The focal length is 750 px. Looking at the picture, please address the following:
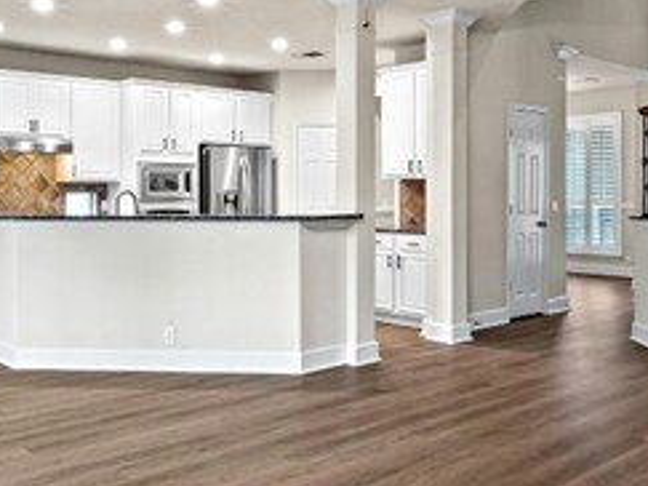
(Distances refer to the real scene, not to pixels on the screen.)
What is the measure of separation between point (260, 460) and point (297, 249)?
189 cm

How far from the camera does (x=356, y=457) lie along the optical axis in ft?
11.8

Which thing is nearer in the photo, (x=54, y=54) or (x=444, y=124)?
(x=444, y=124)

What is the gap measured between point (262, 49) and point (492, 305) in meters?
3.41

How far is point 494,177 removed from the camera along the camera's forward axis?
697 centimetres

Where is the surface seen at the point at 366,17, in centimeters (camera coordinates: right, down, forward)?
(31, -168, 551)

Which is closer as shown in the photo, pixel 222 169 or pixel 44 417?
pixel 44 417

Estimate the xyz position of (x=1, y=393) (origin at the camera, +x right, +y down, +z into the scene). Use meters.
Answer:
(-2.01, 0.92, 4.63)

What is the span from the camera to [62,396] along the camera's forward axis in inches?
181

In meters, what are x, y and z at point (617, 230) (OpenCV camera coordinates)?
(4.14, -0.20, 10.91)

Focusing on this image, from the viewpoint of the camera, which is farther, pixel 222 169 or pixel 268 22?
pixel 222 169

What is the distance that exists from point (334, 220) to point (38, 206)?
3.81 m

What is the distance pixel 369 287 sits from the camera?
555cm

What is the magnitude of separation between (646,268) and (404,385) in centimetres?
266

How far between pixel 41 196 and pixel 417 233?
3.86 meters

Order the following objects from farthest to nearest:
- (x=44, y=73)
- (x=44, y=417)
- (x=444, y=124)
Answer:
(x=44, y=73) > (x=444, y=124) > (x=44, y=417)

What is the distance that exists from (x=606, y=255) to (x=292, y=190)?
4862 mm

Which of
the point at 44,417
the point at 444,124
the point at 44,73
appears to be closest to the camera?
the point at 44,417

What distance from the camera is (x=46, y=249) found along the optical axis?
5273 millimetres

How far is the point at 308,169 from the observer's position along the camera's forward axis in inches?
359

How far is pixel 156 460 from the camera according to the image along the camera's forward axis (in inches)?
139

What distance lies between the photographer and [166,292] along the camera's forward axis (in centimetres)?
525

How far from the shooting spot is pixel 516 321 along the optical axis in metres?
7.38
